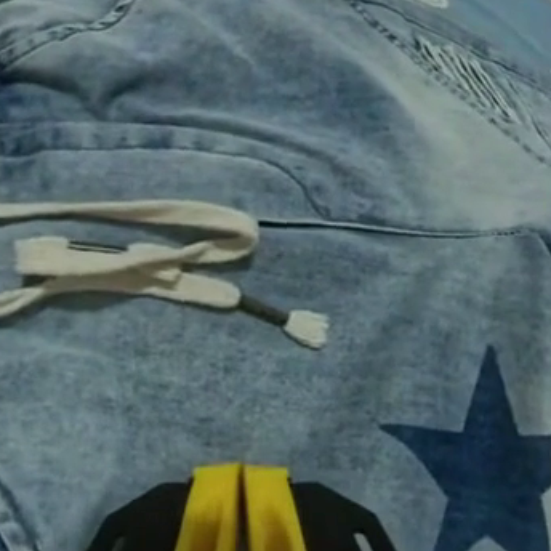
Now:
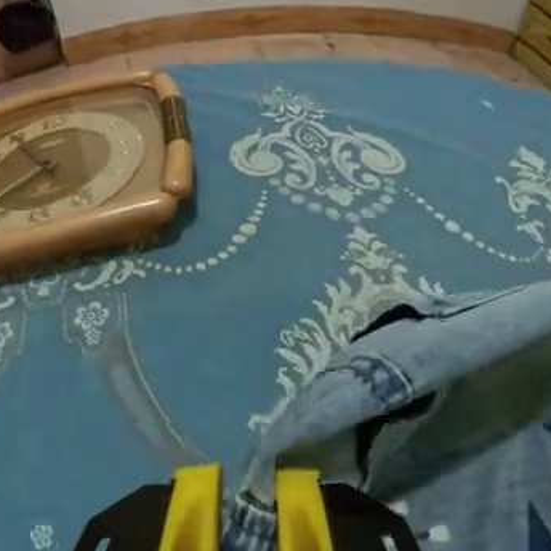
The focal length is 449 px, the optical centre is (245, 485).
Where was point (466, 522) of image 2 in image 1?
[360, 321]
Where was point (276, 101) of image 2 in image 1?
out of view
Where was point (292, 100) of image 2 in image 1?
out of view
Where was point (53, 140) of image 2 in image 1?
out of view
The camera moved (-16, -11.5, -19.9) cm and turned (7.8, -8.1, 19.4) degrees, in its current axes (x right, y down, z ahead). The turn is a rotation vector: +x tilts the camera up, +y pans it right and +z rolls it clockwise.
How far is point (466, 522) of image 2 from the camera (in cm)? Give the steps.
Match in image 1: (360, 321)
Lens distortion: too large to triangulate
Estimated depth ≈ 42.6 cm
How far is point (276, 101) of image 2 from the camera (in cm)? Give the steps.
Match in image 1: out of view, so can't triangulate
Estimated depth ≈ 63.9 cm
